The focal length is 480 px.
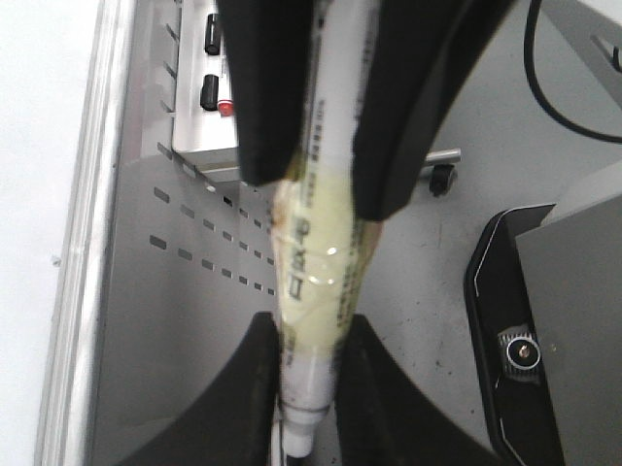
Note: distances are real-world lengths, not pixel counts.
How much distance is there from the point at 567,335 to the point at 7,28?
0.724 meters

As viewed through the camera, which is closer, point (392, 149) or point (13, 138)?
point (392, 149)

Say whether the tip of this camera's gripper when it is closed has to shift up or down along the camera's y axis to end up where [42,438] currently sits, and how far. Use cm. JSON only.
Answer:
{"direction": "down", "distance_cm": 6.1}

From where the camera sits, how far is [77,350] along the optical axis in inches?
8.46

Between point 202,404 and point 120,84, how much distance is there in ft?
0.756

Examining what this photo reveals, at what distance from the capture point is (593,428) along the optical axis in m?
0.626

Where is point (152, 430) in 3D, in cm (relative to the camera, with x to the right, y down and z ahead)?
(-10.9, 14.9, 33.2)

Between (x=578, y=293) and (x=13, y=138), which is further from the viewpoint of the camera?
(x=578, y=293)

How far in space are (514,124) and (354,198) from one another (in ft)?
3.848

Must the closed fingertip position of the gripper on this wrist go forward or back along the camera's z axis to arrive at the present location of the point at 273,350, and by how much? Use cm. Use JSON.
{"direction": "back", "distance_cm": 2.1}

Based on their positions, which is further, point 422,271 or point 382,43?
point 422,271

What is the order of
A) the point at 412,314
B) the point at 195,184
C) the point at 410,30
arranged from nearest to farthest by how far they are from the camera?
the point at 410,30
the point at 195,184
the point at 412,314

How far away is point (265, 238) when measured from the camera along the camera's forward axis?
63.6 cm

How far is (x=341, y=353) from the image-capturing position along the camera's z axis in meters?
0.101

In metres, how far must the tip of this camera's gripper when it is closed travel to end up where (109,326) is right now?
0.154

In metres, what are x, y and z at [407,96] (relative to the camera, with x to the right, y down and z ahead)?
(0.015, -0.018, 0.073)

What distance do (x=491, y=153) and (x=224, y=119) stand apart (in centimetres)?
85.7

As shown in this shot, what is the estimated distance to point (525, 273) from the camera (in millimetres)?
806

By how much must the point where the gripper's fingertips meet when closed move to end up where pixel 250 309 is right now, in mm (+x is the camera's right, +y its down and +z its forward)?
(-70, 77, 434)

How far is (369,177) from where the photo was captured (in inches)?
3.21

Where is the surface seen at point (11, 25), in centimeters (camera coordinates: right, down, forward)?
(-15.4, -9.7, 24.8)

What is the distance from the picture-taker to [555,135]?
110.9 centimetres

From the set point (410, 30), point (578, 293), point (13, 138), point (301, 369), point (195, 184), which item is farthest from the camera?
point (578, 293)

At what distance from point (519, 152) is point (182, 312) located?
0.954 meters

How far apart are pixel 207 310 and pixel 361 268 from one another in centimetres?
37.0

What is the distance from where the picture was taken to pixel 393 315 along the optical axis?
1.069 m

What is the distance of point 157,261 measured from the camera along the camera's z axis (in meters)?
0.370
